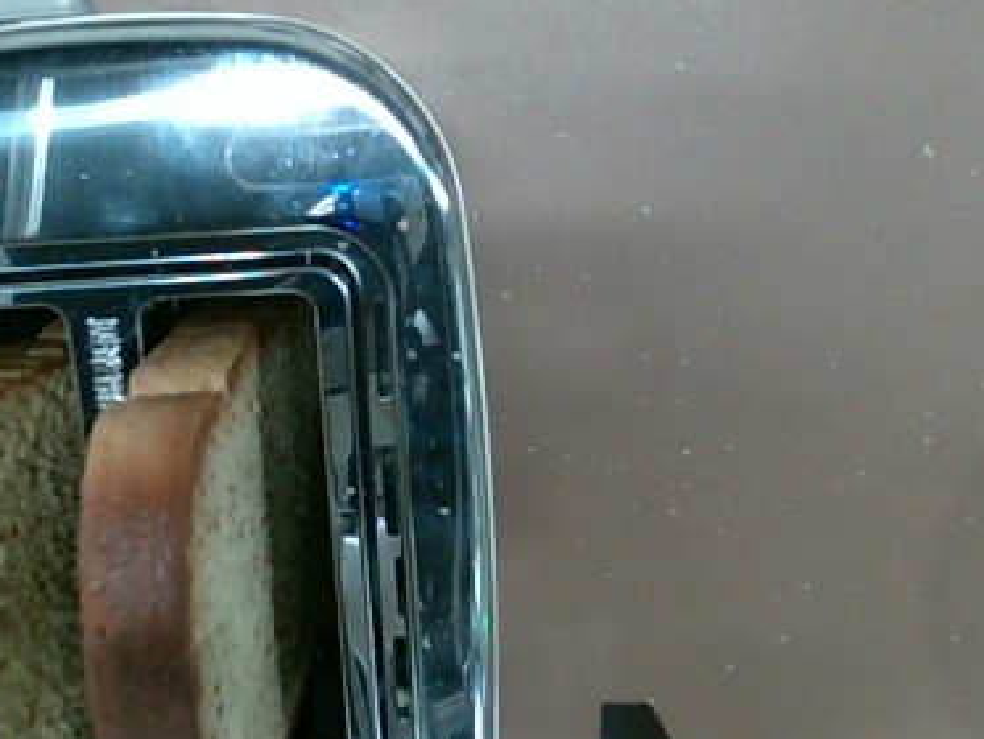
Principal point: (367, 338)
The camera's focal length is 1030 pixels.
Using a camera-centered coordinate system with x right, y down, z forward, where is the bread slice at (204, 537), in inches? (-1.2, 1.4, 7.3)
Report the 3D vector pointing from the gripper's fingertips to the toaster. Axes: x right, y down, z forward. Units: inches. (-1.9, -3.8, 1.5)
